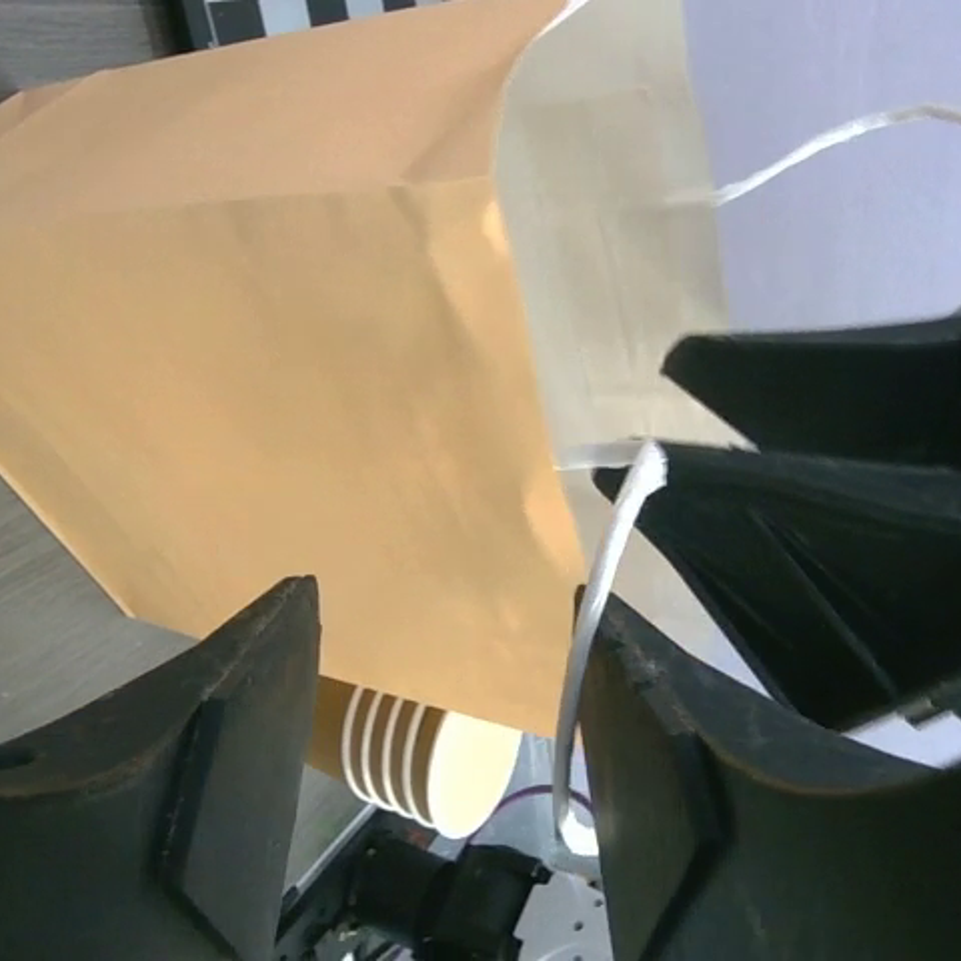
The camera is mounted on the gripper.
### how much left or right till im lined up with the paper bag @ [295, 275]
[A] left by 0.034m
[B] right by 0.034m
A

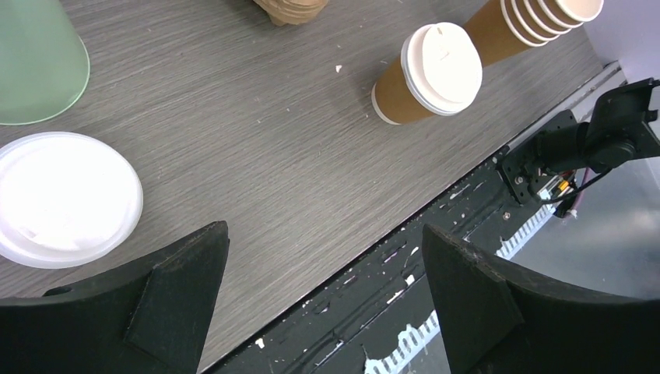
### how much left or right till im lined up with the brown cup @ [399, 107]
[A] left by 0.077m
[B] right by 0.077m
B

